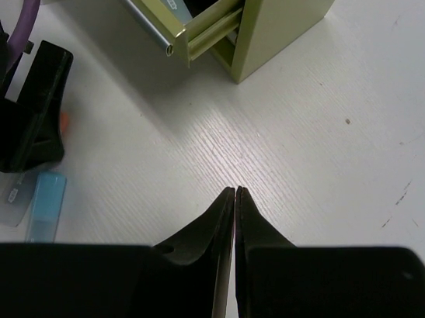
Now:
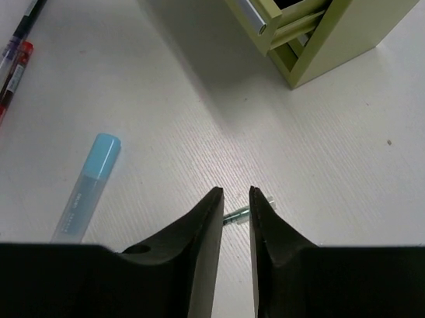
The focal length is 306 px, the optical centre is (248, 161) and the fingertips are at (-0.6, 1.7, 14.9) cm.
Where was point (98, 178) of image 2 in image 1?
[48, 219]
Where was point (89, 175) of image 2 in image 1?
[39, 219]
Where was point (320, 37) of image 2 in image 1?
[247, 34]
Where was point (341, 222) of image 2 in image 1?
[306, 213]
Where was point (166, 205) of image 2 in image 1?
[125, 227]
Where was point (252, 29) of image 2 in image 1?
[162, 48]
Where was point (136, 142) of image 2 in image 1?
[82, 172]
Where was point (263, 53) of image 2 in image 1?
[187, 65]
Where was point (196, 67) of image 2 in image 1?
[132, 79]
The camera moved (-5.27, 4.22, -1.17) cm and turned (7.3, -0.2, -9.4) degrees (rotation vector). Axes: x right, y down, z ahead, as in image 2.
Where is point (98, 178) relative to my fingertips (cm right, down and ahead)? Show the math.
Same point in image 1: (48, 219)
Lens distortion: small
With the camera's turn undone = (48, 219) rotated by (-7.3, 0.2, 9.4) degrees = (34, 225)
Disparity in x = 34 - 98 = -64 px
Pixels from centre = 34 - 248 = -214 px
Depth = (focal length × move right - pixels from centre × move ahead) / disparity = (306 × (-5.27) - (-214) × (-1.17)) / (-64) = (-1612.62 - 250.38) / (-64) = -1863 / (-64) = 29.1 cm
Right of the camera ≈ -14.5 cm
Down from the camera ≈ 1.6 cm
Offset = (right, down, depth) - fingertips = (-14.5, 1.6, 29.1) - (-0.6, 1.7, 14.9) = (-13.9, -0.1, 14.2) cm
Is that point where the fingertips would close? no
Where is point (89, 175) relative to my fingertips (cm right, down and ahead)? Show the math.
Same point in image 1: (39, 219)
Lens distortion: small
With the camera's turn undone = (39, 219) rotated by (-7.3, 0.2, 9.4) degrees = (25, 224)
Disparity in x = 25 - 89 = -64 px
Pixels from centre = 25 - 248 = -223 px
Depth = (focal length × move right - pixels from centre × move ahead) / disparity = (306 × (-5.27) - (-223) × (-1.17)) / (-64) = (-1612.62 - 260.91) / (-64) = -1873.53 / (-64) = 29.3 cm
Right of the camera ≈ -15.5 cm
Down from the camera ≈ 1.4 cm
Offset = (right, down, depth) - fingertips = (-15.5, 1.4, 29.3) - (-0.6, 1.7, 14.9) = (-14.9, -0.3, 14.4) cm
Is that point where the fingertips would close? no
